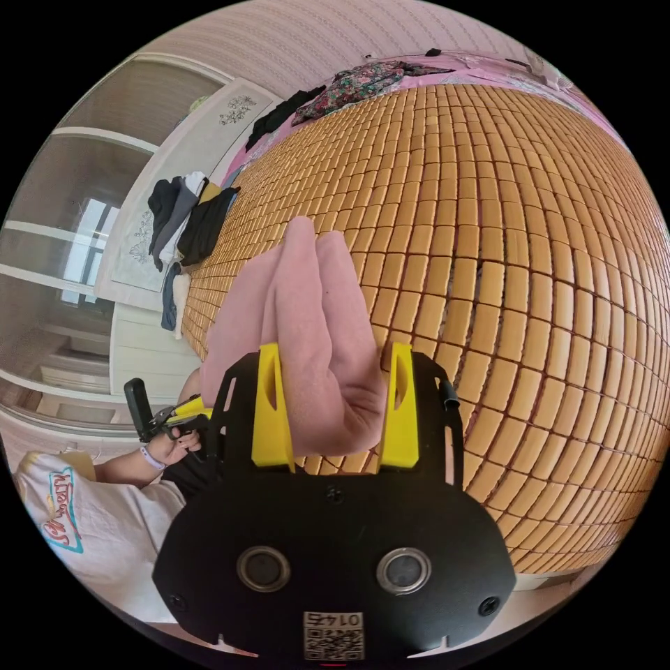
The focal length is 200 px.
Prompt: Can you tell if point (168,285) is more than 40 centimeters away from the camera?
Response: Yes.

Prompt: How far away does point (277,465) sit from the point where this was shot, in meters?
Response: Approx. 0.057 meters.

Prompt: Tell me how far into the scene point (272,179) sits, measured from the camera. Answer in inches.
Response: Approx. 19.2 inches.

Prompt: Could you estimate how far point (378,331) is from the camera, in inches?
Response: Approx. 8.5 inches.

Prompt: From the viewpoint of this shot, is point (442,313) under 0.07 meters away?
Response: No.

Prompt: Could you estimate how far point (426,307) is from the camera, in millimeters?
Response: Approx. 191 millimeters.

